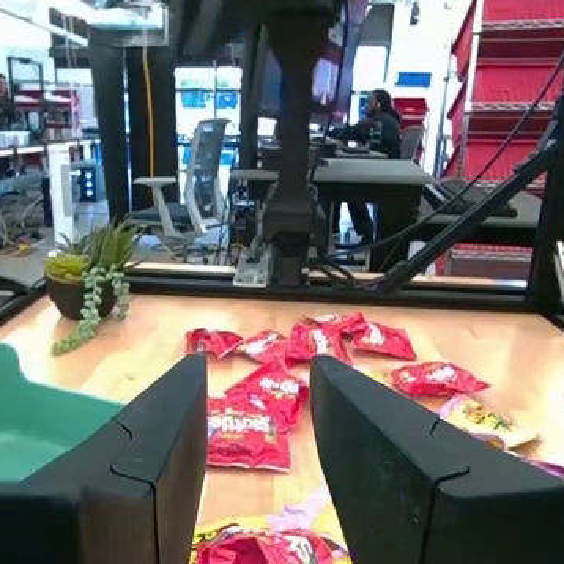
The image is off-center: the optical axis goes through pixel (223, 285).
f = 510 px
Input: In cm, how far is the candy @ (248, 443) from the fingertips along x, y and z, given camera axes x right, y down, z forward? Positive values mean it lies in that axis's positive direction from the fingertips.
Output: (0.9, 10.1, 28.0)
